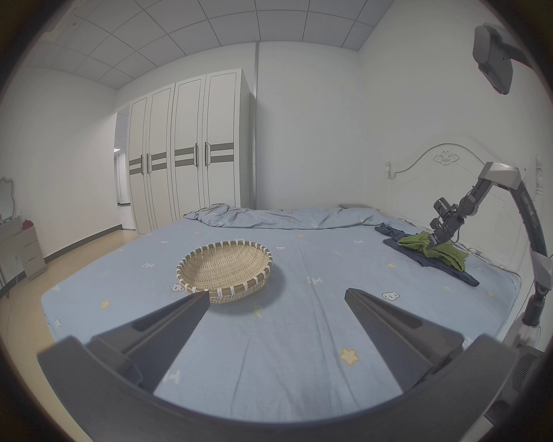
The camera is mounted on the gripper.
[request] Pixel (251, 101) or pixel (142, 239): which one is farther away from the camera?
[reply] pixel (251, 101)
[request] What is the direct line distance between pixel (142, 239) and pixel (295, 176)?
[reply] 5.6 feet
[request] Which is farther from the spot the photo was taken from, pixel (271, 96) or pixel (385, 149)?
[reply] pixel (271, 96)
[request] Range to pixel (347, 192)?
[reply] 6.2 feet
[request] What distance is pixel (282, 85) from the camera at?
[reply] 5.1 feet
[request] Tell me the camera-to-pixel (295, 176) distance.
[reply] 6.1 feet
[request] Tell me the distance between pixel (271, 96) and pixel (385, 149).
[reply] 5.1 feet
